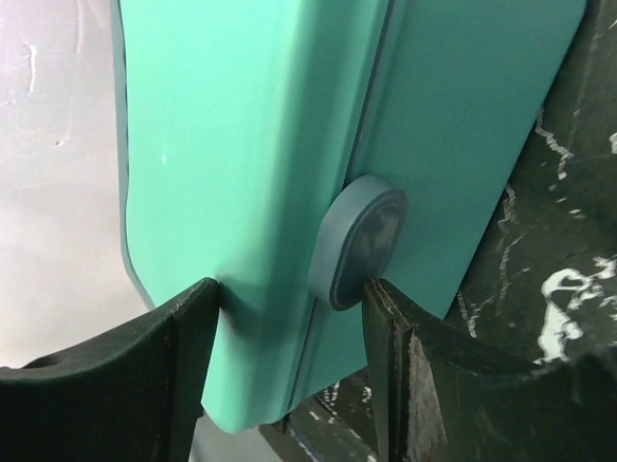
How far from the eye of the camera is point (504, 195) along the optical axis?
8.60 inches

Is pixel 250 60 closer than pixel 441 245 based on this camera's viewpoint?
Yes

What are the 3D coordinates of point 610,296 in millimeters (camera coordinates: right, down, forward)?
(138, 30, 186)

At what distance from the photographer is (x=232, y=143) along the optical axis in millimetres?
129

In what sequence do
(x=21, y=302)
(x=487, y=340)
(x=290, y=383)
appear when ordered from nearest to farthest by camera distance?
(x=290, y=383) → (x=487, y=340) → (x=21, y=302)

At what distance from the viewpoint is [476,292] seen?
0.240 meters

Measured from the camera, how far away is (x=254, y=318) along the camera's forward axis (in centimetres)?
13.8

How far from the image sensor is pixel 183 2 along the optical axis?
14.3 cm

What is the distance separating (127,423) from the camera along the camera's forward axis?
0.070 metres

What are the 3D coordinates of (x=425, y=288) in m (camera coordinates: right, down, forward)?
(0.059, 0.029, 0.207)

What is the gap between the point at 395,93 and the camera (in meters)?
0.124

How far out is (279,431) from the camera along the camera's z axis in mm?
471

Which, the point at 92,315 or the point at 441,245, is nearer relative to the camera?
the point at 441,245

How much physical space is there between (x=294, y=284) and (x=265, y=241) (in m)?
0.019

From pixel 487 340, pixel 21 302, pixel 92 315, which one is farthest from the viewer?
pixel 92 315

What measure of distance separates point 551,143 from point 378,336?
14.3 centimetres

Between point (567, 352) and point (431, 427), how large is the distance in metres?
0.175

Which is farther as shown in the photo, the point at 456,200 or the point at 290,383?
the point at 456,200

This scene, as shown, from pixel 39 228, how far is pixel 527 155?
63.4 centimetres

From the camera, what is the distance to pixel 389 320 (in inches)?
4.03

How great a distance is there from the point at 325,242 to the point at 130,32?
0.138 metres

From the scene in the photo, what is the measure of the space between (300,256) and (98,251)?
0.627 metres

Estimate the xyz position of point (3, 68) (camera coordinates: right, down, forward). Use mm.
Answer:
(-373, -199, 511)
